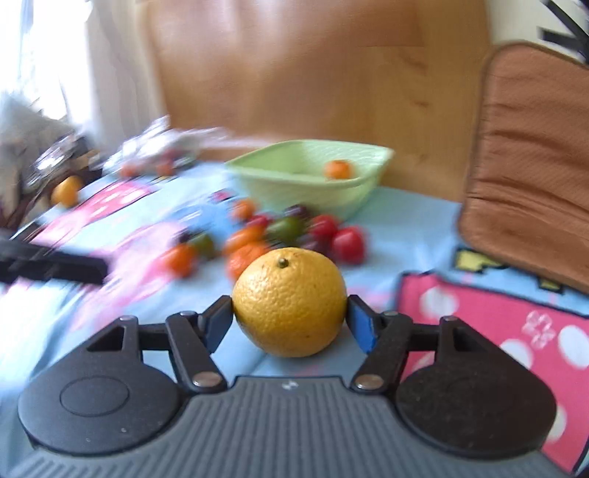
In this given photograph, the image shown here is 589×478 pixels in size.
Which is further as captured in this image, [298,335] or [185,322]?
[298,335]

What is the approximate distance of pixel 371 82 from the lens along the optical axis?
1.034ft

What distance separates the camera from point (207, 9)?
373 millimetres

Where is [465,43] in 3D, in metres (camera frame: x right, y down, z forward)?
(0.207, -0.223, 0.207)

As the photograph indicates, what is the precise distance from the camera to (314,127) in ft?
1.36

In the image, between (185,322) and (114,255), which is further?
(114,255)

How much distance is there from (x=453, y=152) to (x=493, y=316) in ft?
0.79

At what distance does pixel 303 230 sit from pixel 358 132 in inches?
8.82

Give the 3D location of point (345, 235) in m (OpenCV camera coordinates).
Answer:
(0.044, 0.000, 0.205)

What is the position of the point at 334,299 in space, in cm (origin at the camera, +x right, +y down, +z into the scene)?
(2.1, 2.8, 11.7)

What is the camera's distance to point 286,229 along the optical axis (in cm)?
22.8

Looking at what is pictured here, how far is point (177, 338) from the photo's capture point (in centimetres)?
7.4

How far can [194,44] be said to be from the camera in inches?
17.44

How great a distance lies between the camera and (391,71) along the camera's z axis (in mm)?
289

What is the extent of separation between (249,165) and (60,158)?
737 mm

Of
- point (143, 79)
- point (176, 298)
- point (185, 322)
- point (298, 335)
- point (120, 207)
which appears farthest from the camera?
point (143, 79)

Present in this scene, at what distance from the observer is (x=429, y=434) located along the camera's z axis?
37 millimetres

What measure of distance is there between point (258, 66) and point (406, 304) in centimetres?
42.1

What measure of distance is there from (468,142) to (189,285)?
0.36 metres

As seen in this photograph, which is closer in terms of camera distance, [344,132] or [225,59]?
[344,132]

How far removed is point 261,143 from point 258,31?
21.0 cm

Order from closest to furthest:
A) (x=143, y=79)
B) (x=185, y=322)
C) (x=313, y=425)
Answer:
(x=313, y=425), (x=185, y=322), (x=143, y=79)

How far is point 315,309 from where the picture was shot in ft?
0.36
